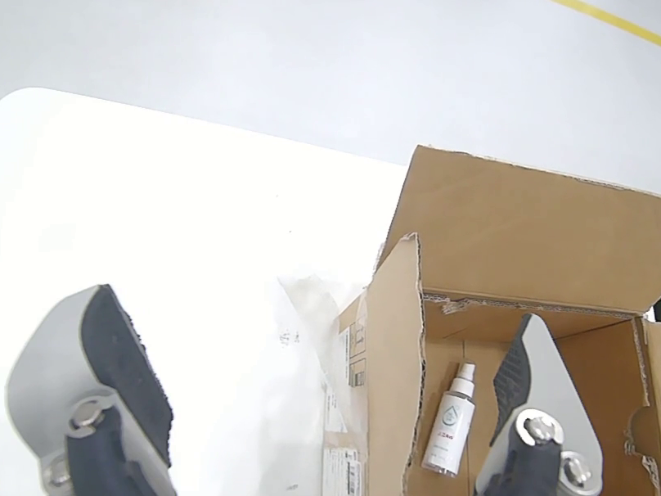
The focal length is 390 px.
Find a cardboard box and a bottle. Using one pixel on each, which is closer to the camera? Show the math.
Cardboard box: at (488, 241), depth ≈ 32.4 cm
Bottle: at (448, 434), depth ≈ 45.1 cm
Depths: 32.4 < 45.1
Closer to the camera: cardboard box
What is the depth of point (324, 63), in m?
1.42
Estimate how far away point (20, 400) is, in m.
0.08
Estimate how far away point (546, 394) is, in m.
0.09
